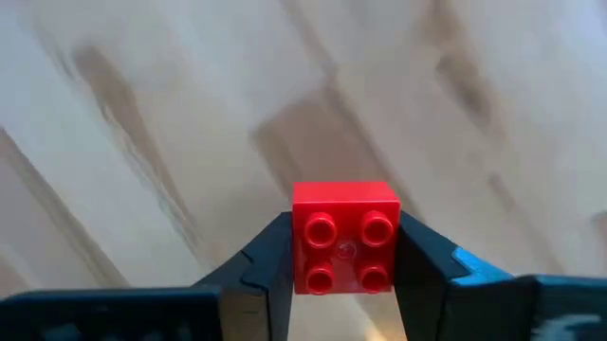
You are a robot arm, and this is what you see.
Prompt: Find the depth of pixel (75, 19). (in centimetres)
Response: 11.8

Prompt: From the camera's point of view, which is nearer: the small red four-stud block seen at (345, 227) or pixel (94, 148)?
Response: small red four-stud block seen at (345, 227)

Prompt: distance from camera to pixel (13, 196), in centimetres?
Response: 13.7

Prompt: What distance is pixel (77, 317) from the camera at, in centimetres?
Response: 3.6

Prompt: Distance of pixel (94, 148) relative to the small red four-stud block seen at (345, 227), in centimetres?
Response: 11.2

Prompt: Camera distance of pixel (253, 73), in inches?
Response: 4.7

